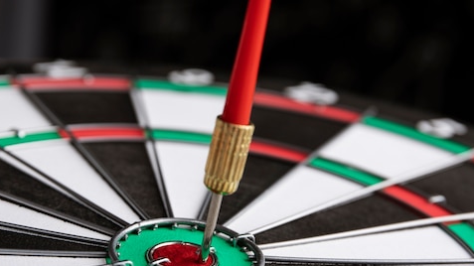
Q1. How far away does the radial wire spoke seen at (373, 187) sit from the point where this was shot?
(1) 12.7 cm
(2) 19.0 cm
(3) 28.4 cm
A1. 3

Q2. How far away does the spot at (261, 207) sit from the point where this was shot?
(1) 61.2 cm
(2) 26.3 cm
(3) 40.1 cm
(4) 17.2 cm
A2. 2

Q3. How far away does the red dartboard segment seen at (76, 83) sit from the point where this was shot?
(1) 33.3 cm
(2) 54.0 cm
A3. 1

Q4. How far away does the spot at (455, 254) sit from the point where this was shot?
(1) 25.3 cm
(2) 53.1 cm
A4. 1

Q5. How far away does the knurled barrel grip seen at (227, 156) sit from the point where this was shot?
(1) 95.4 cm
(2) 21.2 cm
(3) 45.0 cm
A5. 2

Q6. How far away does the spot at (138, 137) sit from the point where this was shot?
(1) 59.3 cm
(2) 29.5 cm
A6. 2

